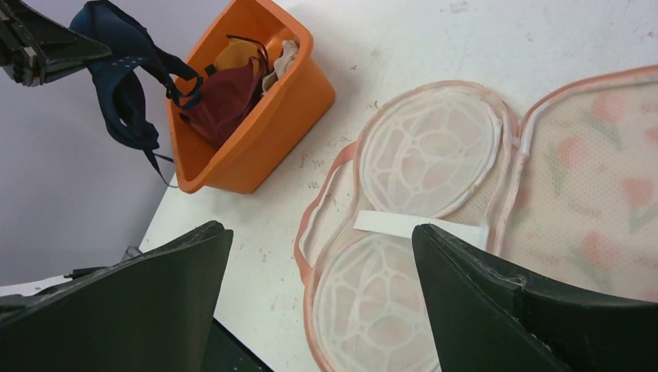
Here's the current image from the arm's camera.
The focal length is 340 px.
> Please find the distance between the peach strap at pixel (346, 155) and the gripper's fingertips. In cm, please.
29.4 centimetres.
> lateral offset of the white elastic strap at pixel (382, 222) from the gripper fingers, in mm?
61 millimetres right.
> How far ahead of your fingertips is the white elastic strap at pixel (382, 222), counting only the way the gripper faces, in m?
0.110 metres.
